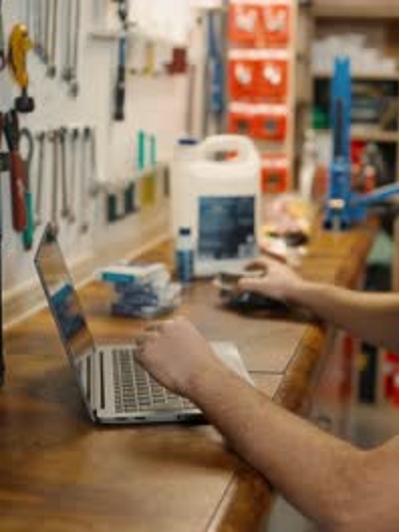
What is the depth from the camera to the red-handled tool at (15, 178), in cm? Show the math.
Edge pixels: (12, 110), (22, 231)
True span across the line of sight ≈ 25.1 cm
Apparent span = sqrt((22 - 12)^2 + (231 - 110)^2) = 121 px
Focal length ≈ 980 px
Distance = focal length * true span / apparent span = 980 * 25.1 / 121 = 203.3 cm
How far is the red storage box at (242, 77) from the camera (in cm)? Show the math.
Edge pixels: (243, 58), (243, 100)
True span across the line of sight ≈ 17.3 cm
Apparent span = 100 - 58 = 42 px
Distance = focal length * true span / apparent span = 980 * 17.3 / 42 = 403.7 cm
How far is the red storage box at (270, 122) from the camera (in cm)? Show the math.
Edge pixels: (253, 123), (289, 123)
True span across the line of sight ≈ 14.7 cm
Apparent span = 289 - 253 = 36 px
Distance = focal length * true span / apparent span = 980 * 14.7 / 36 = 400.2 cm
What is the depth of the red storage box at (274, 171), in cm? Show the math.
Edge pixels: (276, 153), (276, 193)
True span across the line of sight ≈ 16.6 cm
Apparent span = 193 - 153 = 40 px
Distance = focal length * true span / apparent span = 980 * 16.6 / 40 = 406.7 cm
